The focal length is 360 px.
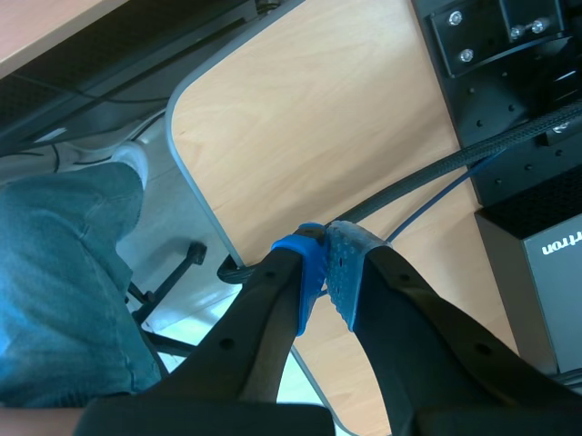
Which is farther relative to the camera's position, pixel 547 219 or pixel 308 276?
pixel 547 219

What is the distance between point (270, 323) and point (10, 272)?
658 mm

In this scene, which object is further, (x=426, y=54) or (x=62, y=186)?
(x=62, y=186)

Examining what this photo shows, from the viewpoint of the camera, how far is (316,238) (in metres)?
0.11

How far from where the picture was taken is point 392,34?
0.30 meters

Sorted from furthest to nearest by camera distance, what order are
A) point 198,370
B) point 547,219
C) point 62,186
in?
1. point 62,186
2. point 547,219
3. point 198,370

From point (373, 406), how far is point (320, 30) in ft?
1.38

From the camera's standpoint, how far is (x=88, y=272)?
2.086 ft

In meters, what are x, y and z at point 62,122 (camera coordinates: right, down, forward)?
(-0.372, -0.166, 0.568)

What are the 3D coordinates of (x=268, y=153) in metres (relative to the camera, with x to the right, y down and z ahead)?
(-0.023, -0.066, 0.329)

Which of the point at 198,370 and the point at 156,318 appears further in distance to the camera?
the point at 156,318

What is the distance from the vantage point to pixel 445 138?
33.0 cm

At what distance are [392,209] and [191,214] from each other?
84.1 cm

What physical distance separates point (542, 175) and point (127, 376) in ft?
2.19

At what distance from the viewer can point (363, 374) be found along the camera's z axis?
41.9cm

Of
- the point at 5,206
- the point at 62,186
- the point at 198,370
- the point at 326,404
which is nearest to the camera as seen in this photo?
the point at 198,370

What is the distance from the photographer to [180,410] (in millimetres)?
46

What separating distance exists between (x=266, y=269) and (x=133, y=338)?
0.67 m

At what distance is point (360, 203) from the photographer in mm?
328

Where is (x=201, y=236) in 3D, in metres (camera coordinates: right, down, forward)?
(-0.288, 0.036, 1.111)

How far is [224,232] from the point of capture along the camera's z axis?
353 millimetres

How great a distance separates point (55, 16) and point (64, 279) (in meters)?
0.44

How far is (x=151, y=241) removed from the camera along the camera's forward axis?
1103mm
